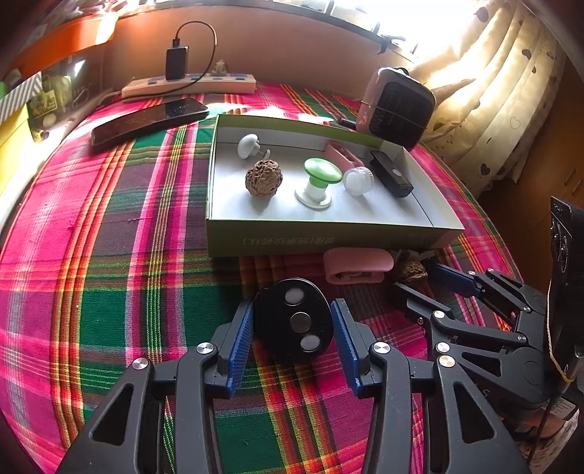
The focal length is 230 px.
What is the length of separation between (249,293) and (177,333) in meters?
0.050

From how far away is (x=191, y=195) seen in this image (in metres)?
0.164

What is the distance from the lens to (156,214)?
0.481 feet

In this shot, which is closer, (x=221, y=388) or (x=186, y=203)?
(x=221, y=388)

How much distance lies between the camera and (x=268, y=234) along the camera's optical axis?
12.8 cm

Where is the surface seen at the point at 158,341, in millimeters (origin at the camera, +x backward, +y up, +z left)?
(-101, -52, 74)

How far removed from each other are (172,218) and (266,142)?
13.5cm

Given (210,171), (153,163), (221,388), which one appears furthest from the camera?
(153,163)

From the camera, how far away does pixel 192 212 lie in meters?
0.155

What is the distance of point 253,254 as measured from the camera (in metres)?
0.141

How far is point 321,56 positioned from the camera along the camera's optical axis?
401 millimetres

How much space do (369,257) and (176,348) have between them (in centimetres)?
13.1

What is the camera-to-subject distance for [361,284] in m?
0.157

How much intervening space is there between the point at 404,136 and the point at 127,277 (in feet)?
1.297

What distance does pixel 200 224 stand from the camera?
152mm

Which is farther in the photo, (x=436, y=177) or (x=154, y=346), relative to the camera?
(x=436, y=177)

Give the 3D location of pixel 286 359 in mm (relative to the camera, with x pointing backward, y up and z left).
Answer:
(-107, -58, 3)

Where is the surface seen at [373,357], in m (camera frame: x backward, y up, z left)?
(-0.073, -0.041, -0.031)

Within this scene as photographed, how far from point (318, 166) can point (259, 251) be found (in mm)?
85

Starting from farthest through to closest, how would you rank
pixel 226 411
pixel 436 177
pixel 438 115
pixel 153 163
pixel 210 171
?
1. pixel 438 115
2. pixel 436 177
3. pixel 153 163
4. pixel 210 171
5. pixel 226 411

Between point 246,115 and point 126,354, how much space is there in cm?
22.3

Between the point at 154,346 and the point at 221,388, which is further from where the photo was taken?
the point at 154,346

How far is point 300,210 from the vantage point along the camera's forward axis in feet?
0.595
